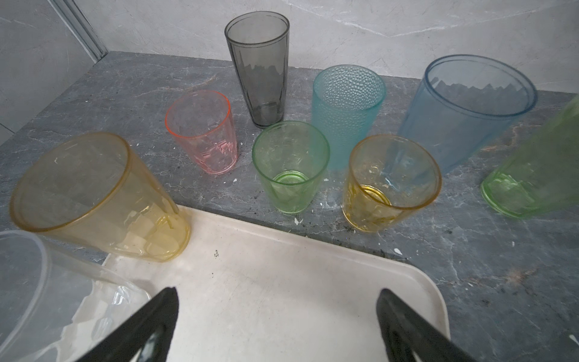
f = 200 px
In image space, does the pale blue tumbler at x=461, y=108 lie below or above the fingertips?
The pale blue tumbler at x=461, y=108 appears above the fingertips in the picture.
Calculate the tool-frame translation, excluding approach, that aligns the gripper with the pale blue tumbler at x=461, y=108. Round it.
Shift 15 centimetres right and 6 centimetres up.
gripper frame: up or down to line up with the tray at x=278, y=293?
Move the gripper down.
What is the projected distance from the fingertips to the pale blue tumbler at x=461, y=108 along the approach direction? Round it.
About 11 centimetres.
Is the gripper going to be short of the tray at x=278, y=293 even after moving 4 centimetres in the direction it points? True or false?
true
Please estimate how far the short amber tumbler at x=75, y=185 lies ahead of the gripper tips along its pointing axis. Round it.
It's 9 centimetres.
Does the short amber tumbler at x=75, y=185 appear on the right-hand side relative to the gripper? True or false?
false
